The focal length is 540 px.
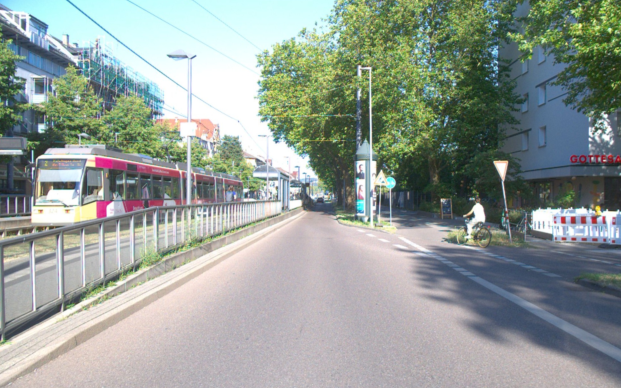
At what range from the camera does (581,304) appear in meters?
8.44

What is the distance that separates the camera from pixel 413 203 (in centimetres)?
5624

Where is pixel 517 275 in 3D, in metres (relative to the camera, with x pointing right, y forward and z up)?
(4.58, 11.85, -1.72)

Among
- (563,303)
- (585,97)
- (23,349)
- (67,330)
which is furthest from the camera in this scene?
(585,97)

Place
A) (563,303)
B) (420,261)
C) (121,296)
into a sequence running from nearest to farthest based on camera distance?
(121,296) → (563,303) → (420,261)

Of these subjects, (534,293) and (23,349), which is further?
(534,293)

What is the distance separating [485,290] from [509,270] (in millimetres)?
3285

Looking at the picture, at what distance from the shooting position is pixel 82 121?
50.1 meters

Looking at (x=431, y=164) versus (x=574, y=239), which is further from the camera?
(x=431, y=164)

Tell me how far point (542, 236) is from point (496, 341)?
16623mm

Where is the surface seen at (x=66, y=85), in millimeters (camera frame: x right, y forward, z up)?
(-26728, 59223, 11368)

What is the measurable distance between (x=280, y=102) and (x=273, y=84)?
207cm

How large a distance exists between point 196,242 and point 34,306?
223 inches

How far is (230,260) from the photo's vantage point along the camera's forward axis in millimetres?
13942

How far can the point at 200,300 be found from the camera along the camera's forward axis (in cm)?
866

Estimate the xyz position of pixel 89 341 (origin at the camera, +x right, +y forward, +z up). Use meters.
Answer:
(-2.36, 5.78, -1.50)

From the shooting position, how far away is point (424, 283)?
10616mm

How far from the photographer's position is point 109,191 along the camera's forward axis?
2215 cm

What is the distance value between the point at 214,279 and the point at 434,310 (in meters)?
4.75

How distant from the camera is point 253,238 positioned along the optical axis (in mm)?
20467

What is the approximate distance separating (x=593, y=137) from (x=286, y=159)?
968 inches

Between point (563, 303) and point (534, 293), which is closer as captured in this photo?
point (563, 303)

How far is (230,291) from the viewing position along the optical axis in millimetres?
9565
